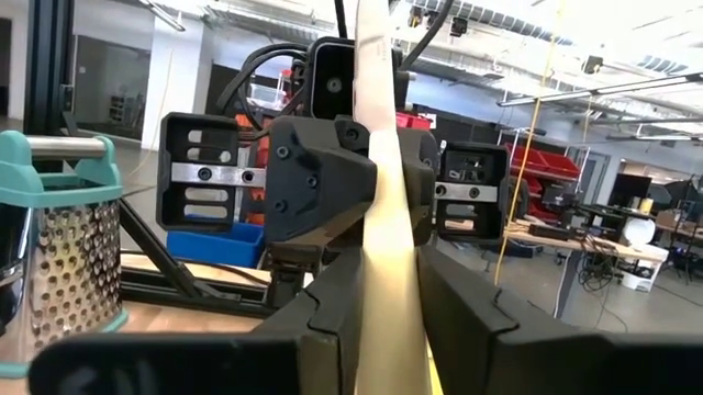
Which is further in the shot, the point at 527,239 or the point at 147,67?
the point at 147,67

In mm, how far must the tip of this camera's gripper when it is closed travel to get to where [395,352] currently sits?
30

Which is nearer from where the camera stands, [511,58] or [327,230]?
[327,230]

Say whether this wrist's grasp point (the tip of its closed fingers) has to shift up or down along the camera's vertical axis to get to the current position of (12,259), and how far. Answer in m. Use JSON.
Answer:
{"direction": "down", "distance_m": 0.043}

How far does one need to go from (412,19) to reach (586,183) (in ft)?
11.009

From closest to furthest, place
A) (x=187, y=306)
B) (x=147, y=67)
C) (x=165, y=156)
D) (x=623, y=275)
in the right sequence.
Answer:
(x=165, y=156), (x=187, y=306), (x=623, y=275), (x=147, y=67)

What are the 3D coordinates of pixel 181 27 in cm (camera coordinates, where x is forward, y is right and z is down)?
(462.9, -225.0, -225.0)

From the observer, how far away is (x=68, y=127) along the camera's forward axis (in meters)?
0.471

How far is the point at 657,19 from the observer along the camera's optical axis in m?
3.354

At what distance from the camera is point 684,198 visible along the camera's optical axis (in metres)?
4.867

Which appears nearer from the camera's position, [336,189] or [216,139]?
[336,189]

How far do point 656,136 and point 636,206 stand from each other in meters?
1.243

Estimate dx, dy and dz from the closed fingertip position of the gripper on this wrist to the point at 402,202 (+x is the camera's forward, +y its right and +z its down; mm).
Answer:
(2, 5, -17)

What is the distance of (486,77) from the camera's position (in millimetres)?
4808

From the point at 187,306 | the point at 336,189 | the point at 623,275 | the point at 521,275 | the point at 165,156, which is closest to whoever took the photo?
the point at 336,189

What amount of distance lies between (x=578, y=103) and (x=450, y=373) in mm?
6001

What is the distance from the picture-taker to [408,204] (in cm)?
11.4

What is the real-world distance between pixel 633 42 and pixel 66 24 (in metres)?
4.912

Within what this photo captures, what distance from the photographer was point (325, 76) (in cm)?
20.5

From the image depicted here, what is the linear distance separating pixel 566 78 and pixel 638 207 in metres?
1.899

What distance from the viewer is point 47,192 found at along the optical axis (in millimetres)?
352

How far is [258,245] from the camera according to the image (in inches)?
84.32

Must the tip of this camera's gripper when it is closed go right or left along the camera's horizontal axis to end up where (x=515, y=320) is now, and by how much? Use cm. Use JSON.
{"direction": "right", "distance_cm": 1.8}

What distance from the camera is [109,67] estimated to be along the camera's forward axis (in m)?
4.541

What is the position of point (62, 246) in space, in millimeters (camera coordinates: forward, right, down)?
(376, -312, 51)

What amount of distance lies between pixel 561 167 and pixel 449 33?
7.343ft

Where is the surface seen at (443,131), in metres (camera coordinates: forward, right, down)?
(4.870, 1.239, -0.931)
